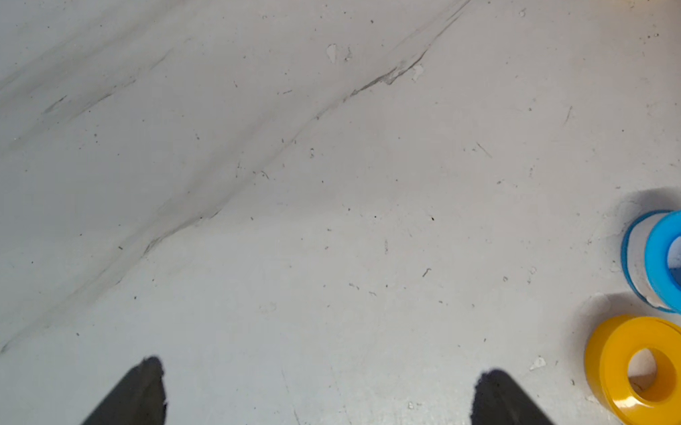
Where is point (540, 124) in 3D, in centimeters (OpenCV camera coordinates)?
(12.2, -5.1, 27.3)

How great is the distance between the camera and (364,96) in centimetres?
27.7

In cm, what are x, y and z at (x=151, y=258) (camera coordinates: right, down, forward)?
(-11.4, 2.4, 27.8)

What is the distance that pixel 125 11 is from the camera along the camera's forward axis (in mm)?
282

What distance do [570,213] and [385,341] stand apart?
0.129 metres

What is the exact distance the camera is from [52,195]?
0.919 ft

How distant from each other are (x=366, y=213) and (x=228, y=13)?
15.1 cm

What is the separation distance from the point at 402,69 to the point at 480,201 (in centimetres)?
9.0

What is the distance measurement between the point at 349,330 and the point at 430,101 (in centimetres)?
13.8

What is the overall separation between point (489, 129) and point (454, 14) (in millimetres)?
74

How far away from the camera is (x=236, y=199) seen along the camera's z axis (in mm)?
277

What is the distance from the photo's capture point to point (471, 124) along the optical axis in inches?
10.81

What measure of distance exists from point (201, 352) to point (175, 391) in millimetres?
24

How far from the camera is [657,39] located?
0.894ft

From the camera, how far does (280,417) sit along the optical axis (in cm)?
27.3

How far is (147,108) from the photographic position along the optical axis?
28.0cm

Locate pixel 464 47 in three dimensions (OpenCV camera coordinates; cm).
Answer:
(7.9, -9.9, 27.6)

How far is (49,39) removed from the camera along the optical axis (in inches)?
11.13
